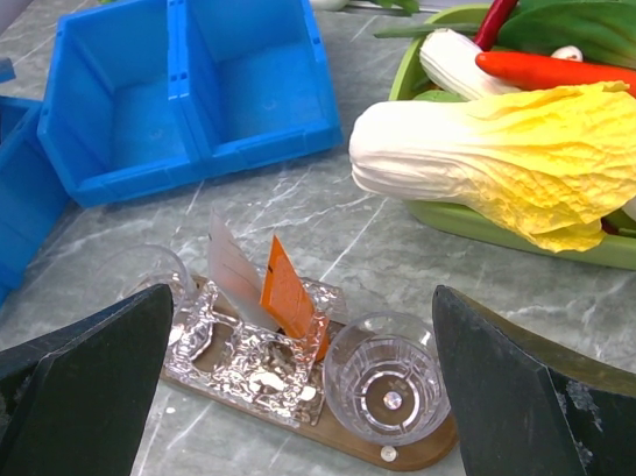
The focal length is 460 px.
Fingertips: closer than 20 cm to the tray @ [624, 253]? Nope.
